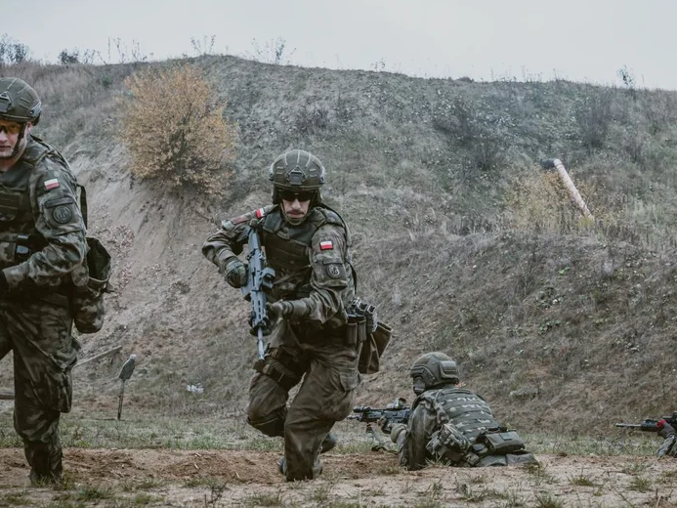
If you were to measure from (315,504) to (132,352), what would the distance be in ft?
67.4

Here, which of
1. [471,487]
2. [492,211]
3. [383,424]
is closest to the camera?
[471,487]

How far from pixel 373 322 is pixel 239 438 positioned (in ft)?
21.4

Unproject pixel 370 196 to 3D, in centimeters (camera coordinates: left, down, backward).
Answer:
(-106, -187, -3070)

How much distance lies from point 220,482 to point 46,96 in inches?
1425

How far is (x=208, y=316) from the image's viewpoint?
85.8 ft

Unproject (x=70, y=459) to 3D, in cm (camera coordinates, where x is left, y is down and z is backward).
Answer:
(236, 181, -860)

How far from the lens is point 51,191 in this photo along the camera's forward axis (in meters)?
6.83

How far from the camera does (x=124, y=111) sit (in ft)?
118

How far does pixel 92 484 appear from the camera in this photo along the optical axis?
6.89m

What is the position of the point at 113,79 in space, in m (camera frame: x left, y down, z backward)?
(9.50, -7.41, -40.45)

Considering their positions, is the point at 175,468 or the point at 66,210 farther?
the point at 175,468

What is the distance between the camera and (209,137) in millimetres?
30559

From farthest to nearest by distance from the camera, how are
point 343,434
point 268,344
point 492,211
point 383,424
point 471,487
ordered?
1. point 492,211
2. point 343,434
3. point 383,424
4. point 268,344
5. point 471,487

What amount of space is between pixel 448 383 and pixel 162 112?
2301 cm

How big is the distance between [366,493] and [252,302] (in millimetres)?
1879

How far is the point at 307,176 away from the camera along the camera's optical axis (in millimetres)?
7508

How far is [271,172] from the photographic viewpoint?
24.8 feet

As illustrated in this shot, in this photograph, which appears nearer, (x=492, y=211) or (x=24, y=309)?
(x=24, y=309)

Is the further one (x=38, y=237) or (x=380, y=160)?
(x=380, y=160)

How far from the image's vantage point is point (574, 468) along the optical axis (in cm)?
808

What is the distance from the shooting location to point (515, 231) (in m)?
22.8

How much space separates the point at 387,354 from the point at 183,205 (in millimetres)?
12019
